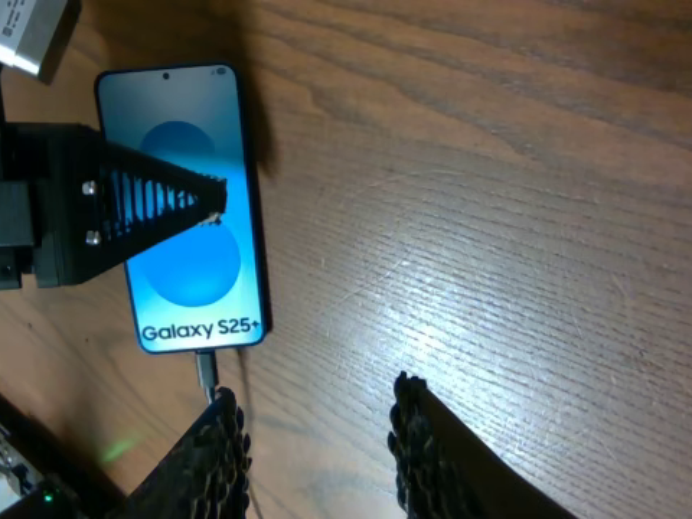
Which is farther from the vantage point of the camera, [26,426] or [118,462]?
[26,426]

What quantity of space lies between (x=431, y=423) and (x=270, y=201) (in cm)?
19.3

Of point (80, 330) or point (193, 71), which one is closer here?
point (193, 71)

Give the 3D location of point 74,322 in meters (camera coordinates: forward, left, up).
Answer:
(0.381, 0.234, -0.054)

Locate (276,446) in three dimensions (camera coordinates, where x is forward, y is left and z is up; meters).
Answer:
(0.299, 0.046, -0.121)

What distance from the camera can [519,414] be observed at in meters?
0.217

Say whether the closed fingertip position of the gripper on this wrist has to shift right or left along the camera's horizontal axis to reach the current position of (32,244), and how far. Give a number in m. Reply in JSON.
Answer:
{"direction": "left", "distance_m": 0.114}

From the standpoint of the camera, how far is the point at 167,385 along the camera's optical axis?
0.338 m

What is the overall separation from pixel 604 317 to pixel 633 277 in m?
0.019

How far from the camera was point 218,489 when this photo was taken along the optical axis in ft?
0.274

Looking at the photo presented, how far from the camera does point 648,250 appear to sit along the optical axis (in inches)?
7.04

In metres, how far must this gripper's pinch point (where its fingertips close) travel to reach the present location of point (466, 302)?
0.137

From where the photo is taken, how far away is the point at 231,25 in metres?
0.235

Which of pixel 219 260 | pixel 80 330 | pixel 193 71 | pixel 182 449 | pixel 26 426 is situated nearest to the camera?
pixel 182 449

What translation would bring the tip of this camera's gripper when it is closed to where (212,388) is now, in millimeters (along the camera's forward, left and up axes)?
(206, 79, -50)

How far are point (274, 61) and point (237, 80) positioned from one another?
2.1 centimetres

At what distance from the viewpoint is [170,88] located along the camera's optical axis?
228mm

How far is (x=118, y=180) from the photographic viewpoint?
7.38 inches

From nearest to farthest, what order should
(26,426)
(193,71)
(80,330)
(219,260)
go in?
1. (193,71)
2. (219,260)
3. (80,330)
4. (26,426)

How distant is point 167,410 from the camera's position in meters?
0.346

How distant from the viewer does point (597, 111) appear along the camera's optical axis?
0.175m

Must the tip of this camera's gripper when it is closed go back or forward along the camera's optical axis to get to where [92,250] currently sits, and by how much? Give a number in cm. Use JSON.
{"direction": "forward", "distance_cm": 9.2}

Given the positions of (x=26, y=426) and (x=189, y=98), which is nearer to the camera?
(x=189, y=98)

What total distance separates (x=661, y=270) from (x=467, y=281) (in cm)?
6.9

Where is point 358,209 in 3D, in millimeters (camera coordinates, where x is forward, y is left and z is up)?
(229, -5, 24)

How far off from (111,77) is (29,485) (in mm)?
438

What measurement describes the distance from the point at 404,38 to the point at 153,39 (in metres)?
0.154
